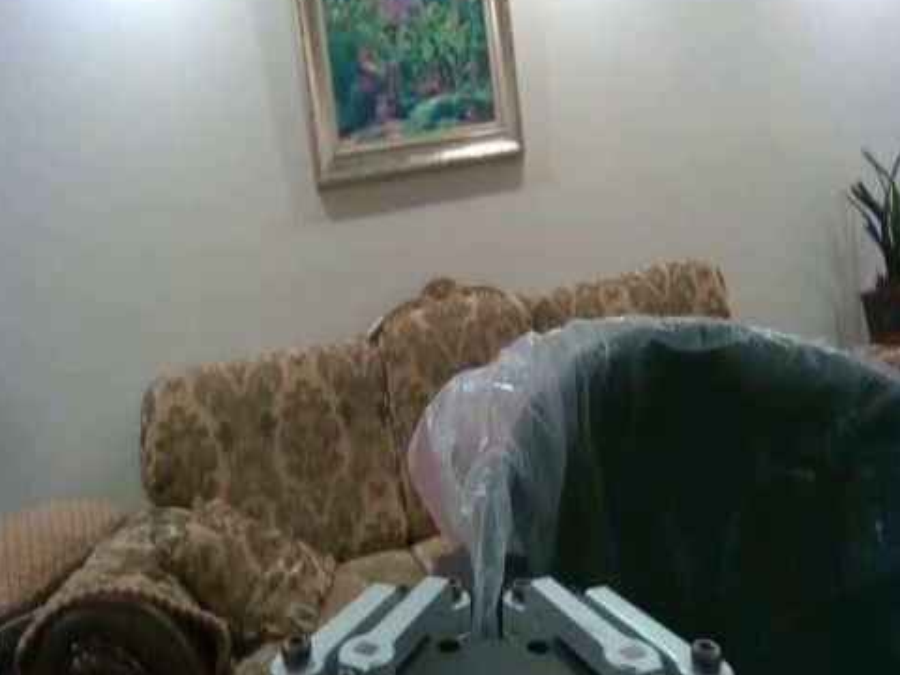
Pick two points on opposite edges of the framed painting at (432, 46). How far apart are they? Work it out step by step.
True size: about 76.8 cm
Edges: (304, 61), (511, 38)
Size in the image = sqrt((511 - 304)^2 + (61 - 38)^2) = 208 px
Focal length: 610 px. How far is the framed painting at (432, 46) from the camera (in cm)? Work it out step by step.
Depth = focal length * true size / size in the image = 610 * 76.8 / 208 = 225.2 cm
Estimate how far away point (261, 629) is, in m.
1.378
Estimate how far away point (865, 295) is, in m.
2.574
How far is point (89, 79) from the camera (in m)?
1.967
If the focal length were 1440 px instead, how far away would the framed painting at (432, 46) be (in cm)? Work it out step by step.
Depth = focal length * true size / size in the image = 1440 * 76.8 / 208 = 531.7 cm
